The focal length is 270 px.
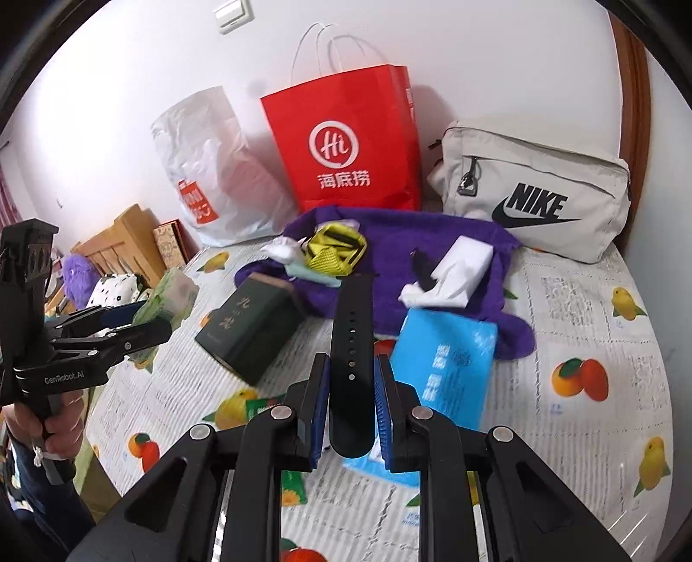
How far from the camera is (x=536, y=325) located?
0.852 ft

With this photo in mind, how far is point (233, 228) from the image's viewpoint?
0.478m

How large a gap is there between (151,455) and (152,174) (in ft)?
2.802

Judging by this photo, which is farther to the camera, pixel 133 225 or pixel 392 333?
pixel 133 225

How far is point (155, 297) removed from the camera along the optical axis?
0.155 metres

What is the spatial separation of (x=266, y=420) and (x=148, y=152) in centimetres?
96.1

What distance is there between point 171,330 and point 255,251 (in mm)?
358

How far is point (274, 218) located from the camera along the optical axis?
498 mm

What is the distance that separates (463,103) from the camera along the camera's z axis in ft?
1.210

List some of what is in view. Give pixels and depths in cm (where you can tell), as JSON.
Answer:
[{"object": "wooden headboard", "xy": [120, 242]}, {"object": "dark green box", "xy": [250, 329], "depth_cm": 27.3}, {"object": "blue tissue pack", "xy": [450, 368], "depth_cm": 19.6}, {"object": "black watch strap", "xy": [353, 346], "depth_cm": 12.3}]

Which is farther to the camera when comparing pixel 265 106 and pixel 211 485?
pixel 265 106

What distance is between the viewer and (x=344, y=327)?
0.130 metres

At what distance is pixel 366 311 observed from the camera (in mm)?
135

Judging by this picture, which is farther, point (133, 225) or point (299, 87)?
point (133, 225)

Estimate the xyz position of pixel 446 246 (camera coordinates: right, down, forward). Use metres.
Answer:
(0.143, -0.072, 0.382)

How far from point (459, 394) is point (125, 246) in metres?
1.217

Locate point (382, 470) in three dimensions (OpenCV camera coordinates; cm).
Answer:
(2.1, 12.3, 15.5)

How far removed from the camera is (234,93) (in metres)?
0.436
